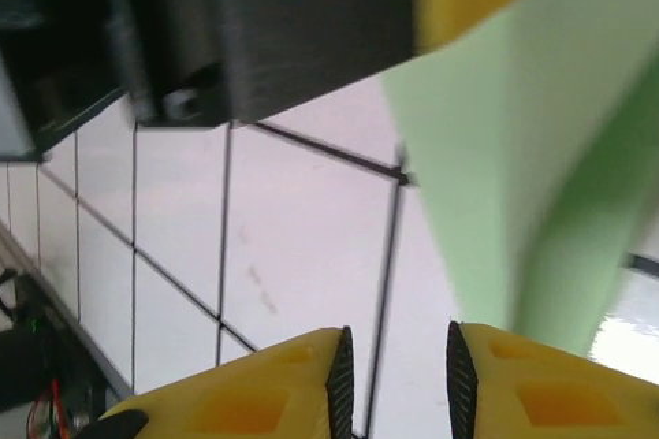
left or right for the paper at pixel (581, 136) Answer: Right, no doubt.
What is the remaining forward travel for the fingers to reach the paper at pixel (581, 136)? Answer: 1.9 in ahead.
